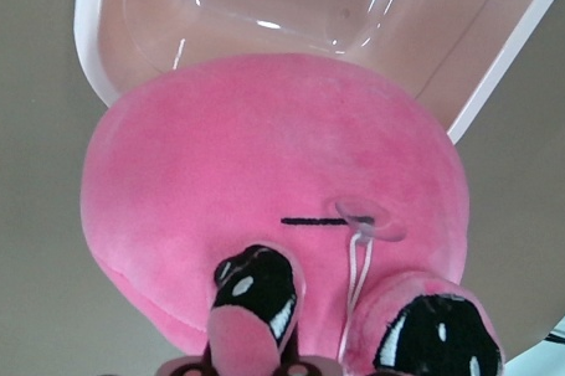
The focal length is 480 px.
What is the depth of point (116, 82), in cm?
25.8
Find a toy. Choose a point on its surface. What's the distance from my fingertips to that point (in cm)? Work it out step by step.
Where the fingertips would meet: at (257, 334), depth ≈ 16.4 cm
Toy: at (267, 194), depth ≈ 18.7 cm
Ahead = object depth - fingertip depth = 18.7 - 16.4 = 2.3 cm
Right of the fingertips ≈ 0.3 cm
Down from the fingertips ≈ -4.6 cm
Straight-line distance = sqrt(ahead^2 + right^2 + down^2) = sqrt(2.3^2 + 0.3^2 + (-4.6)^2) = 5.2 cm
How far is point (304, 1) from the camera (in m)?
0.39
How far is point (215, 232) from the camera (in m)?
0.18
